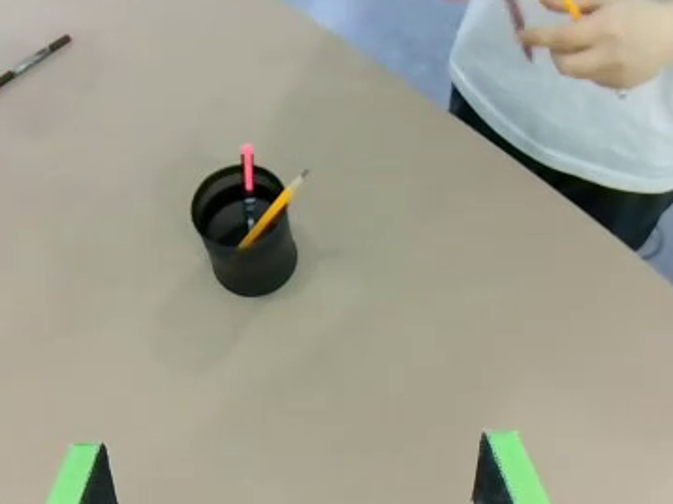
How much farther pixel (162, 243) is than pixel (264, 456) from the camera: 99 millimeters.
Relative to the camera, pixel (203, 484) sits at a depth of 553 millimeters.
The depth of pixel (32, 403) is 589 millimeters.
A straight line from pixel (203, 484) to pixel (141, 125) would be 400 millimeters long.
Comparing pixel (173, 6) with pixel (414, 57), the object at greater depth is pixel (414, 57).
